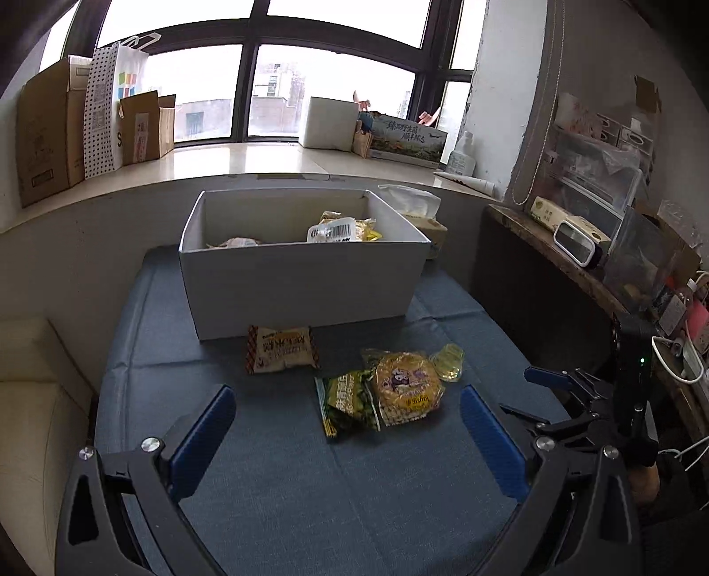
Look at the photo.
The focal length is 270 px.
measured distance the brown packet at x=281, y=348 to the round yellow packet at x=405, y=386:
13.8 cm
camera-to-green pea packet at x=347, y=405 distance:
23.8 cm
camera distance difference the brown packet at x=281, y=348 vs the blue cloth table at x=310, y=487:
9.2 cm
